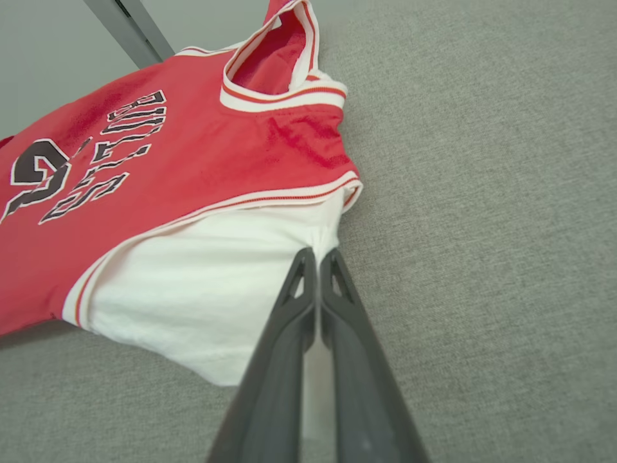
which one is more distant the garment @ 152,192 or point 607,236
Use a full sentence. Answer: Ranking the garment @ 152,192 and point 607,236 by depth, the farther comes out as the garment @ 152,192.
